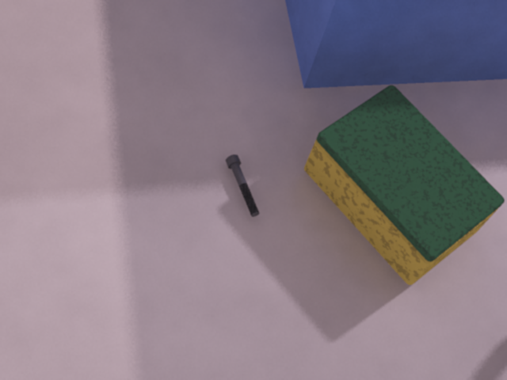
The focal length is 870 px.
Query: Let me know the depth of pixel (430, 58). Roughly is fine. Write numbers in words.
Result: Five hundred five millimetres.
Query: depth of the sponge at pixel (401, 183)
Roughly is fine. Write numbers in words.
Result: Four hundred forty-seven millimetres.
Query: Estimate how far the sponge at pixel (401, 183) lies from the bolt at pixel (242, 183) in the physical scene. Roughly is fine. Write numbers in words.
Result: Eighty-six millimetres.
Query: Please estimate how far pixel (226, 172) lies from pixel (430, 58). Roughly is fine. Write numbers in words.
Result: One hundred thirty-eight millimetres.
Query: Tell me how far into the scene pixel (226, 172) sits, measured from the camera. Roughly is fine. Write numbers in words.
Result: Four hundred seventy-nine millimetres.
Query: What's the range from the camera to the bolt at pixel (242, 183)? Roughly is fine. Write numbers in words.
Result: Four hundred seventy millimetres.
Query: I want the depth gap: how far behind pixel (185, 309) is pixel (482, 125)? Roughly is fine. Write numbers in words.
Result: Eighty-one millimetres.
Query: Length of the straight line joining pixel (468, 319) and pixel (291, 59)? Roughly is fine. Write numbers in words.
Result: One hundred eighty-four millimetres.
